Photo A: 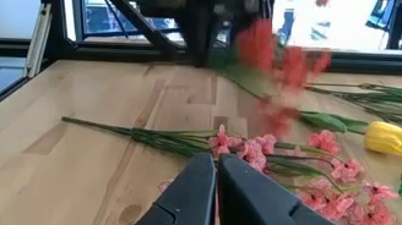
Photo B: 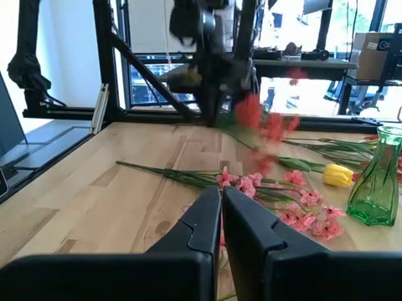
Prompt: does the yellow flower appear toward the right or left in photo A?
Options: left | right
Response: right

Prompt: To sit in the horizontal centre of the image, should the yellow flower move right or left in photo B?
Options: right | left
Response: left

